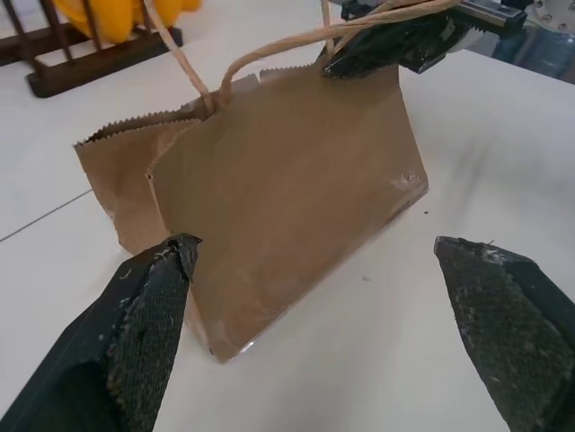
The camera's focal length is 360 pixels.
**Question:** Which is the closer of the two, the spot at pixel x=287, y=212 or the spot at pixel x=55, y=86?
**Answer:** I'd say the spot at pixel x=287, y=212.

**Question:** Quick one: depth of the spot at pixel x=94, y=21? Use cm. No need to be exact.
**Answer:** 40 cm, roughly.

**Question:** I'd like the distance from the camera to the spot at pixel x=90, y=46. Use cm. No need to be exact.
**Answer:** It's about 46 cm away.

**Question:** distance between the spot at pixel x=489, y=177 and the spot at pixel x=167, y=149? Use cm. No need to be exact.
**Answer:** Straight line: 33 cm.

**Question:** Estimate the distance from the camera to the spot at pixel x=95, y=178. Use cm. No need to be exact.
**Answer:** Roughly 16 cm from the viewpoint.

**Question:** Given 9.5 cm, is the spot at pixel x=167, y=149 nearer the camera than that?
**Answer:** No

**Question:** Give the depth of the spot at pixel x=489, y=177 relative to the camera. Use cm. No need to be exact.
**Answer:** It's 35 cm away.

